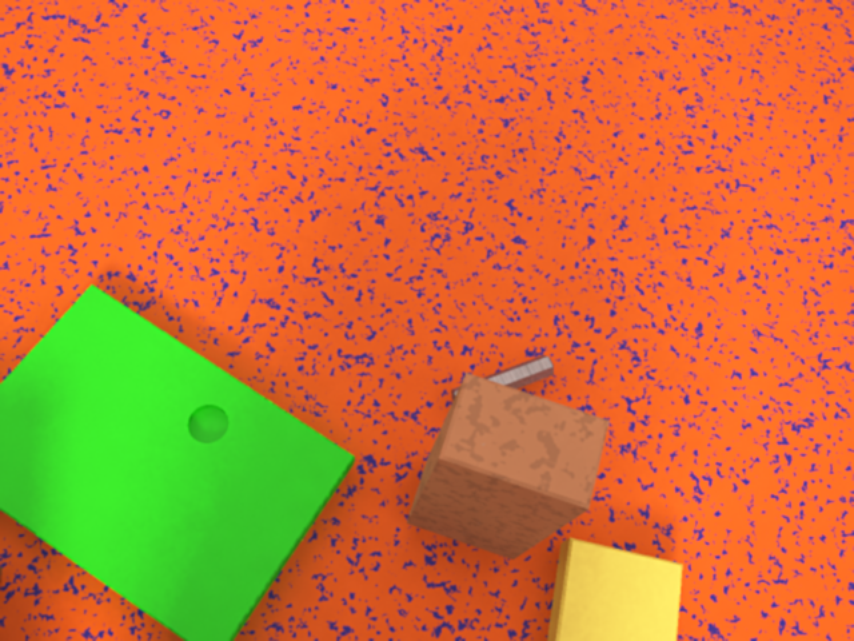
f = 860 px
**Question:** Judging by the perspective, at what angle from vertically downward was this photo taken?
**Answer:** Approx. 24 deg.

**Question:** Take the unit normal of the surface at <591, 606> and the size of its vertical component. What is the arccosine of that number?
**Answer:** Approx. 0 deg.

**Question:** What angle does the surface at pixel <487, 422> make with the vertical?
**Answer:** Approx. 90 deg.

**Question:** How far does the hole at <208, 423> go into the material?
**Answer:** Approx. 0.4 cm.

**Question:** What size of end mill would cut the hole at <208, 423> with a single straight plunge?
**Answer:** Approx. 1.2 cm.

